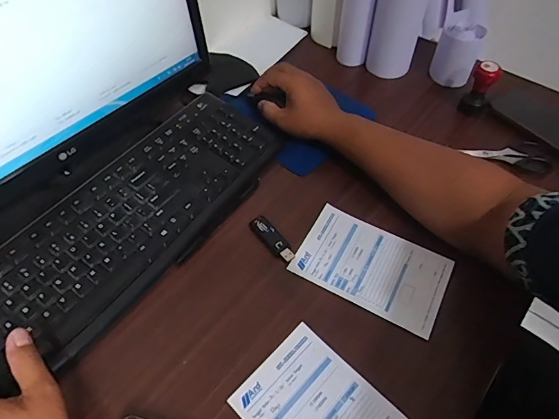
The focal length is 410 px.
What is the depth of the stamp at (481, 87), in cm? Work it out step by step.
Opposite edges: (493, 61), (467, 114)
Real span ≈ 8.7 cm
Apparent span = sqrt((493 - 467)^2 + (114 - 61)^2) = 59 px
Distance = focal length * real span / apparent span = 410 * 8.7 / 59 = 60.5 cm
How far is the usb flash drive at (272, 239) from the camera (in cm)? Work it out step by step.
Opposite edges: (254, 219), (291, 260)
Real span ≈ 6.6 cm
Apparent span = sqrt((291 - 254)^2 + (260 - 219)^2) = 55 px
Distance = focal length * real span / apparent span = 410 * 6.6 / 55 = 49.2 cm
